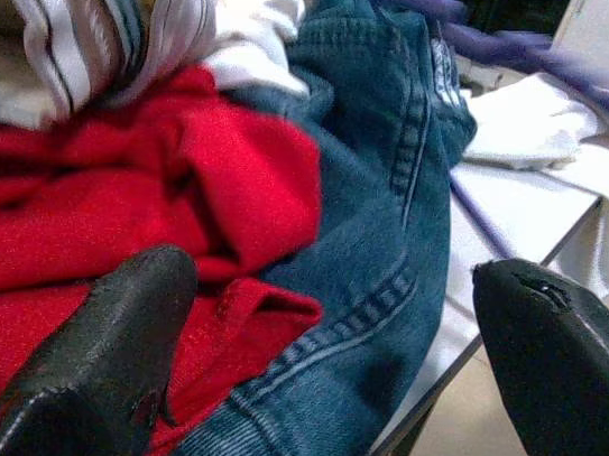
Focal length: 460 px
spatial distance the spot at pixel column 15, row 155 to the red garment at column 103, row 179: 2.1 cm
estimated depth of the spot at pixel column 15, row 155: 10.5 cm
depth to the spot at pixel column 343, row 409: 12.2 cm
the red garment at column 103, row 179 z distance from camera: 11.8 cm
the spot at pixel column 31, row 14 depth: 8.9 cm
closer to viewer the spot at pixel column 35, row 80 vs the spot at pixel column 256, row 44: The spot at pixel column 35, row 80
